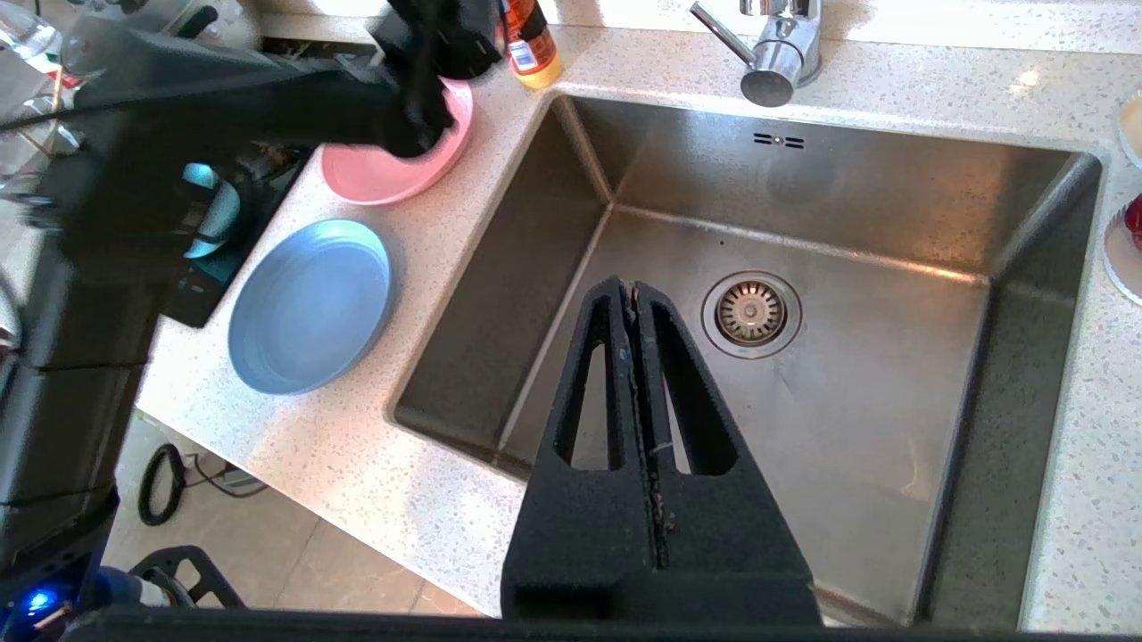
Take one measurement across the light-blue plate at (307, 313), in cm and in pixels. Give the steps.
Physical size: about 19.6 cm
Edges: (246, 382), (377, 236)
Size in the image = sqrt((377 - 246)^2 + (382 - 236)^2) = 196 px
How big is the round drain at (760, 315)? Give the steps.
Physical size: about 11.0 cm
Edges: (703, 315), (800, 315)
Size in the image = 800 - 703 = 97 px
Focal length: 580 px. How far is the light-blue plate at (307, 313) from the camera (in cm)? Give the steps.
Depth = focal length * physical size / size in the image = 580 * 19.6 / 196 = 58.0 cm
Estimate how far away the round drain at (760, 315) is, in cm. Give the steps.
Depth = focal length * physical size / size in the image = 580 * 11.0 / 97 = 65.8 cm
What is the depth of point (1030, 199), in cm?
49.1
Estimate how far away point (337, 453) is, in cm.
53.5
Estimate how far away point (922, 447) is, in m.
0.57
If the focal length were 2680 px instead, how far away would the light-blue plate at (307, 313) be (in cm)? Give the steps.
Depth = focal length * physical size / size in the image = 2680 * 19.6 / 196 = 268.0 cm
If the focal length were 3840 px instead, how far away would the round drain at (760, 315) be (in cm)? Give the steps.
Depth = focal length * physical size / size in the image = 3840 * 11.0 / 97 = 435.5 cm
